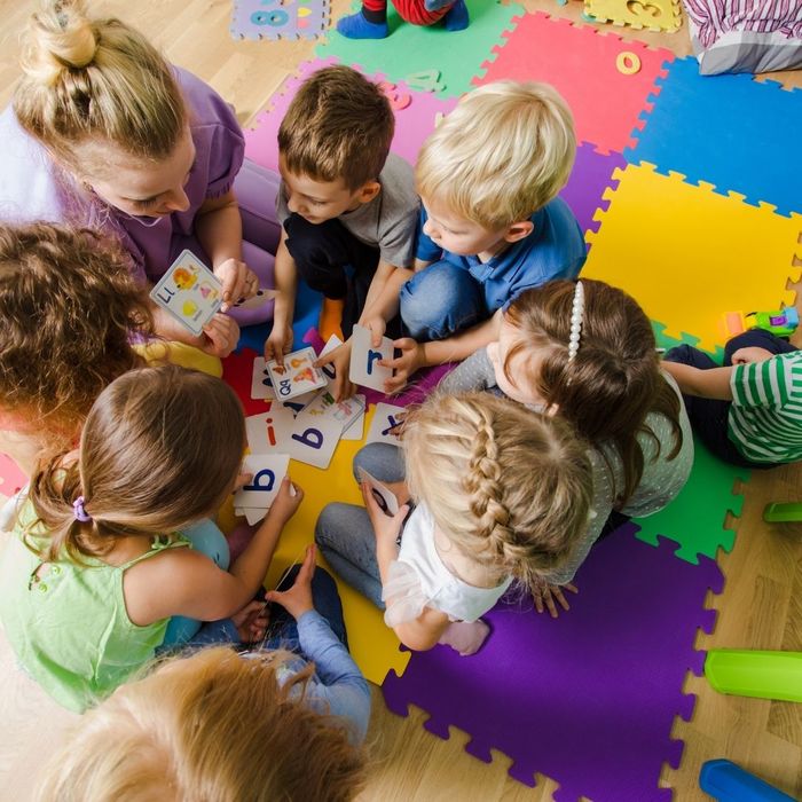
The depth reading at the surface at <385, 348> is 5.5 ft.
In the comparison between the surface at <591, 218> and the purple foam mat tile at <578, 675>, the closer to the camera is the purple foam mat tile at <578, 675>.
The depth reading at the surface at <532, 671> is 5.0 ft.
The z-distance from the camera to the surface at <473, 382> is 5.1 ft.
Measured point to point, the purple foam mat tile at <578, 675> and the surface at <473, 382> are 1.7 ft apart.
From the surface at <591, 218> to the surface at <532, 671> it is 3.0 ft.
